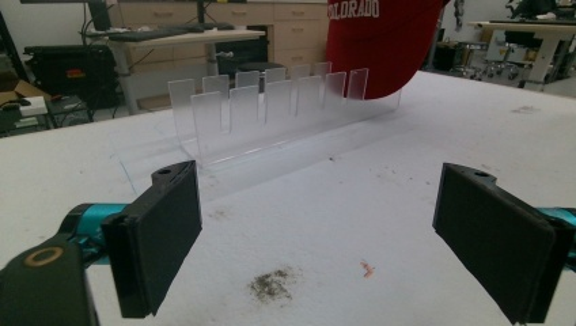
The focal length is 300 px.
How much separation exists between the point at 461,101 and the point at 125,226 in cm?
53.7

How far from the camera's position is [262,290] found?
0.524 feet

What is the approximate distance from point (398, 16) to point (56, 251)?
37.2cm

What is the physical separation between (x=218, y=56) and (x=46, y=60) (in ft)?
3.976

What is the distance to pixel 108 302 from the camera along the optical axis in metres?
0.153

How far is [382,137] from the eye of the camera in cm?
34.3

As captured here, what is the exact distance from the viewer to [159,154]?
30.3 cm

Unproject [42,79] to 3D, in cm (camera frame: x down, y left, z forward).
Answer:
(-59.8, 175.6, 209.3)

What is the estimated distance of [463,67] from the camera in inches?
136.52

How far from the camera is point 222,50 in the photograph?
81.06 inches

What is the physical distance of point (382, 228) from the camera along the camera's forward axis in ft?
0.669

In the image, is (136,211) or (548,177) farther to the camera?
(548,177)

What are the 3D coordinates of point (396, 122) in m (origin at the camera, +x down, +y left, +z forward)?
(-0.053, -0.141, 0.385)

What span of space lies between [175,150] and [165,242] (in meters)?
0.255

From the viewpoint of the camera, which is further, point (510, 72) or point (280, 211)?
point (510, 72)

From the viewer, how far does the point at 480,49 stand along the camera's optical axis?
346.1 centimetres

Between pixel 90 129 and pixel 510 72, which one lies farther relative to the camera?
pixel 510 72

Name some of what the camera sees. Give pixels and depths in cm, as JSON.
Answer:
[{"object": "cap", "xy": [383, 41], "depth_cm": 35.0}, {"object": "rack", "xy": [272, 112], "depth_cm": 29.9}]
